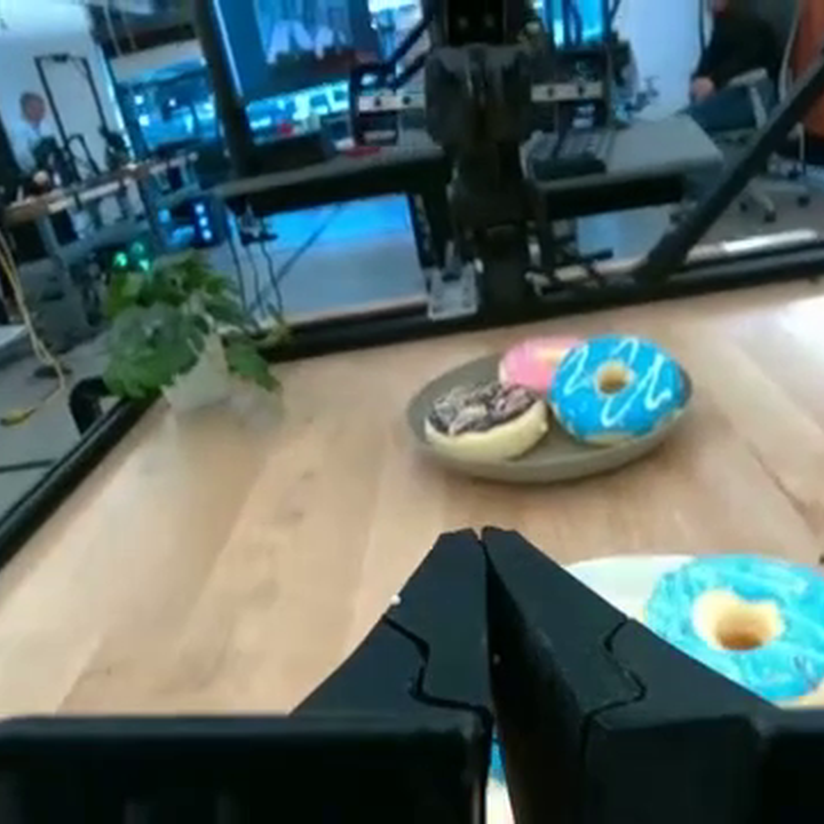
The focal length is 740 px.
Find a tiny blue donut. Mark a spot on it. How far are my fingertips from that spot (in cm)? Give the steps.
Where the fingertips would meet: at (470, 549), depth: about 11.0 cm
Tiny blue donut: at (621, 387), depth: about 47.8 cm
Forward = object depth - fingertip depth = 47.8 - 11.0 = 36.8 cm
Right of the fingertips: about 13.2 cm
Down from the fingertips: about -4.0 cm
Total distance = sqrt(forward^2 + right^2 + down^2) = sqrt(36.8^2 + 13.2^2 + (-4.0)^2) = 39.3 cm
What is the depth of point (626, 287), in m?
0.72
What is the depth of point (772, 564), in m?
0.30
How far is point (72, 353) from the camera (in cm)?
411.0
